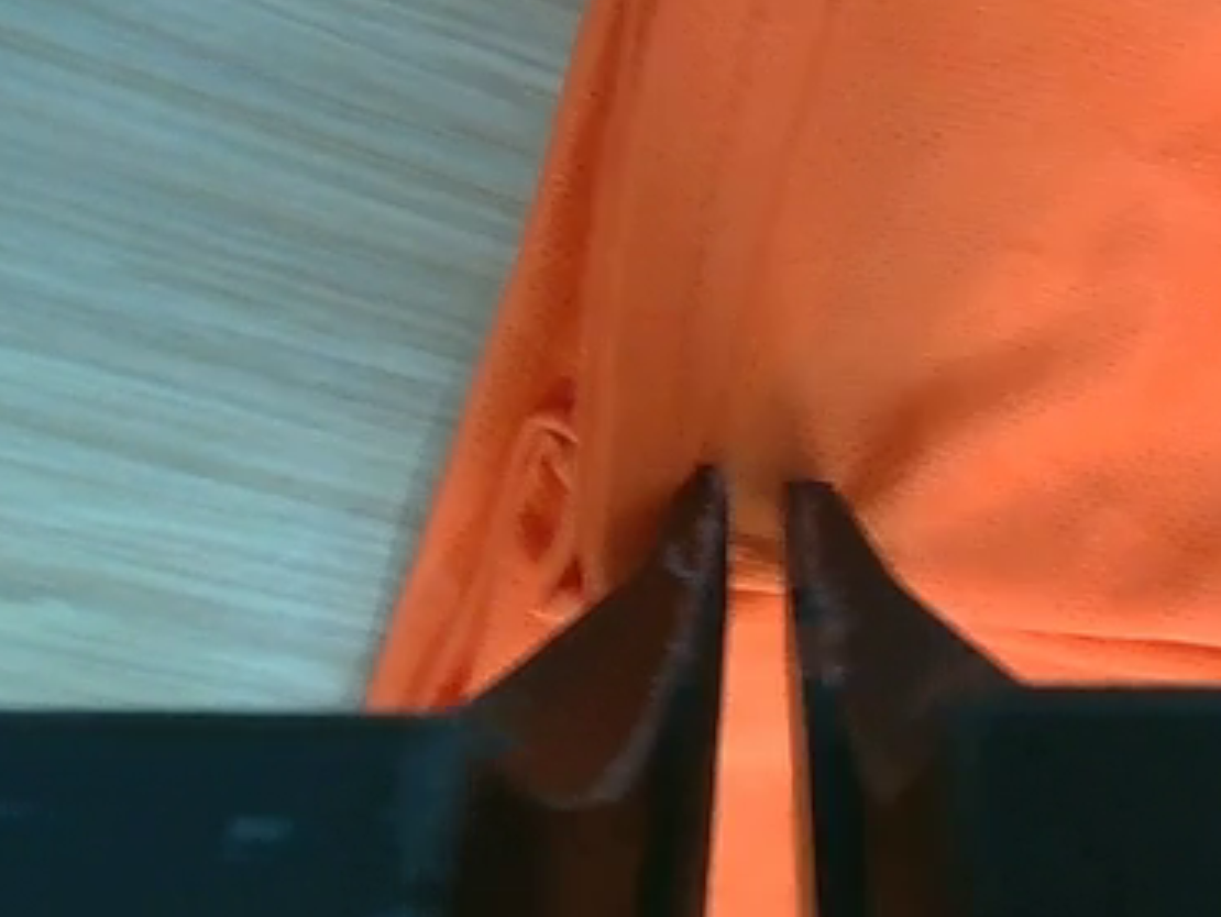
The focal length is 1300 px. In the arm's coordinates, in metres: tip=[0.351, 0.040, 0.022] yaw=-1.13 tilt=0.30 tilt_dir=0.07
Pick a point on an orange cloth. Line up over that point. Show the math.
Orange cloth: pixel (1179, 123)
Going straight down, the gripper lands at: (761, 491)
Error right in the image ≈ 0.044 m
Error up in the image ≈ 0.043 m
Image right, in the arm's axes = (cos(yaw), sin(yaw)) = (cos(-1.13), sin(-1.13)) = (0.427, -0.904)
Image up, in the arm's axes = (-sin(yaw), cos(yaw)) = (0.904, 0.427)
Move = error right × image right + error up × image up = 0.044 × (0.427, -0.904) + 0.043 × (0.904, 0.427) = (0.058, -0.021) m
Goal = tip + move = (0.351, 0.040) + (0.058, -0.021) = (0.409, 0.019) m
Distance to move = √(0.058² + (-0.021)²) = 0.062 m
Lined up to begin with (within 0.02 m)? 0.062 ≥ 0.02, so no
